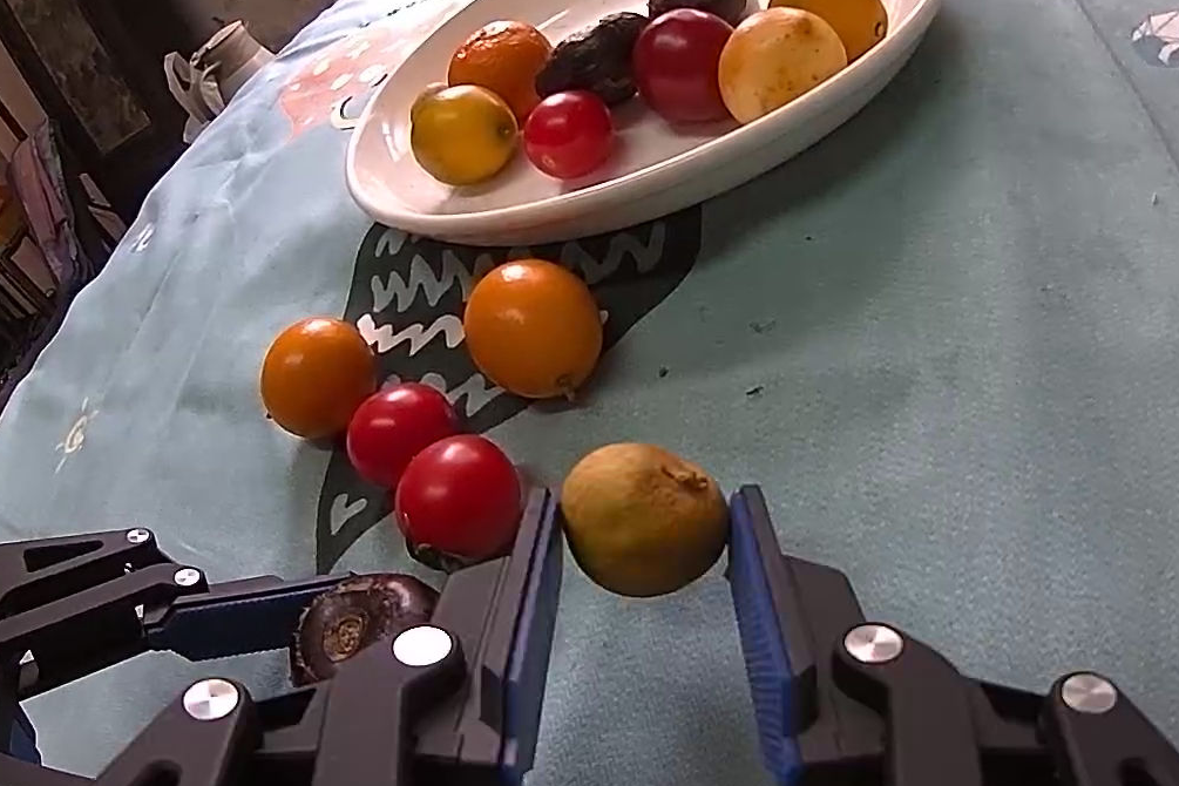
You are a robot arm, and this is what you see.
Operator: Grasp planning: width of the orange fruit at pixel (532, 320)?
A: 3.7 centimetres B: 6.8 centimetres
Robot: A
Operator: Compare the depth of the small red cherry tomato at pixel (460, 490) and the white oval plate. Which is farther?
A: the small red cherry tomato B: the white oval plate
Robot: B
